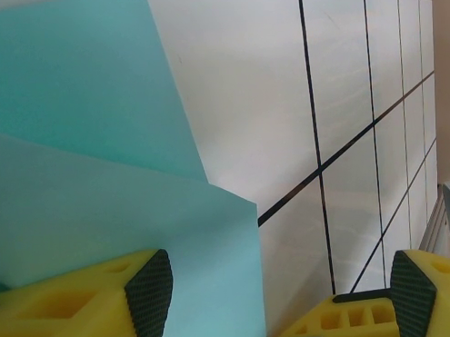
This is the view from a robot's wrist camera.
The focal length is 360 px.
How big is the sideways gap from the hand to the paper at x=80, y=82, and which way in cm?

left: 4.8 cm

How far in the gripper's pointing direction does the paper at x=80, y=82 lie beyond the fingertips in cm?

approximately 1.2 cm

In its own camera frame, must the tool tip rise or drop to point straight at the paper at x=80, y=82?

up

